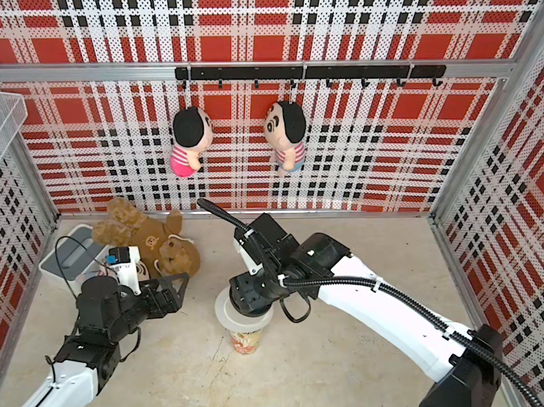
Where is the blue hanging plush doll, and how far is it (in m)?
(285, 121), 0.934 m
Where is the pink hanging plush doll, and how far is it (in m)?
(194, 131), 0.939 m
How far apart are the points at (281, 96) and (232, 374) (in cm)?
67.3
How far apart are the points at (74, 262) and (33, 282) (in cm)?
18.1
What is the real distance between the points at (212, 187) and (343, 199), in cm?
40.9
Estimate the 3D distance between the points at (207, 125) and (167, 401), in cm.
62.8
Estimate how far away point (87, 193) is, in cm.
123.2
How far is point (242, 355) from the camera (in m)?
0.93
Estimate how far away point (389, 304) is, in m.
0.50
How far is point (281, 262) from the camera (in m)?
0.60
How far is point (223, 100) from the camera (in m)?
1.00
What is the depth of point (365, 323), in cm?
53.7
